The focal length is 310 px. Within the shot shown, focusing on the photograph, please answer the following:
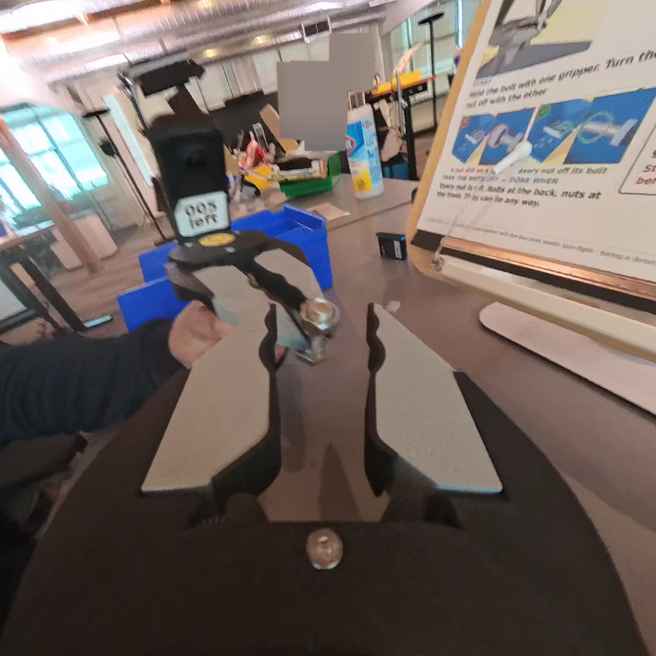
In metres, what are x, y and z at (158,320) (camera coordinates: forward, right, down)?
(0.337, -0.186, -0.009)

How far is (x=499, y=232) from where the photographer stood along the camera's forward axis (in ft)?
0.742

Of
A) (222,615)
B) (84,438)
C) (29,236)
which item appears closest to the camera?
(222,615)

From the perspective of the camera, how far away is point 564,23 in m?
0.199

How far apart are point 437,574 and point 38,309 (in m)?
0.846

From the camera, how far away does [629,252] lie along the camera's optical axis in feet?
0.538

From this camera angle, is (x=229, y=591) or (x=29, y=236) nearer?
(x=229, y=591)

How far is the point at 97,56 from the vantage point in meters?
4.647

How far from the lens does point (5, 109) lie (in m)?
4.230

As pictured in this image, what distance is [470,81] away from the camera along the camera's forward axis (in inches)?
10.02

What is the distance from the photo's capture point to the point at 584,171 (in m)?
0.185

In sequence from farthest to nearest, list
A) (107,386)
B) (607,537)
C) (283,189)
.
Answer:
(283,189) → (107,386) → (607,537)

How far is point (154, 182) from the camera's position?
320.9cm

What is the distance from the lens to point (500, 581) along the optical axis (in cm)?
4.6

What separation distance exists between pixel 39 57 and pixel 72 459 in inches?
257.57

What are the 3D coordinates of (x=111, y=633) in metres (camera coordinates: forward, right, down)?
(0.040, -0.029, 0.040)

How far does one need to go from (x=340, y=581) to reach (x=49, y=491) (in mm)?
1776

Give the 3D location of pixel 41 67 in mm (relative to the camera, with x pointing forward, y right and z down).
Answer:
(4456, -4112, -3725)

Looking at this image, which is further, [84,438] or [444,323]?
[84,438]

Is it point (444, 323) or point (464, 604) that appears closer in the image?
point (464, 604)

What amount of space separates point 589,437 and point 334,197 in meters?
0.981

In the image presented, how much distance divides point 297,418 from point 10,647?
0.778 feet

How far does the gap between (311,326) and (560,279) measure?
0.154 meters
